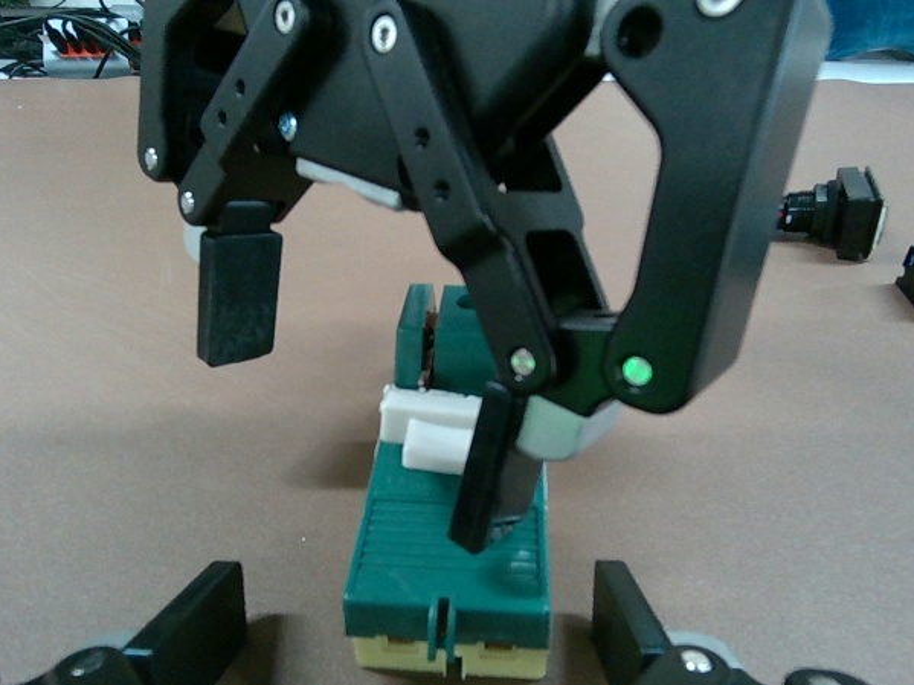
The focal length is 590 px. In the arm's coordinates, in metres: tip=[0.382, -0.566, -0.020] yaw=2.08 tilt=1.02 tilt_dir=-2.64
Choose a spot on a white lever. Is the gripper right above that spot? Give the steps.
White lever: at (435, 432)
Going straight down, the gripper lands at: (419, 596)
Gap right in the image ≈ 0.006 m
Gap up in the image ≈ 0.007 m
Image right, in the arm's axes = (cos(yaw), sin(yaw)) = (cos(2.08), sin(2.08)) = (-0.487, 0.873)
Image up, in the arm's axes = (-sin(yaw), cos(yaw)) = (-0.873, -0.487)
Move = gap right · image right + gap up · image up = 0.006 · (-0.487, 0.873) + 0.007 · (-0.873, -0.487) = (-0.009, 0.002) m
Target = tip + move = (0.382, -0.566) + (-0.009, 0.002) = (0.373, -0.564) m
Length of the move = √((-0.009)² + 0.002²) = 0.009 m
Lined up (within 0.02 m)? 0.009 < 0.02, so yes
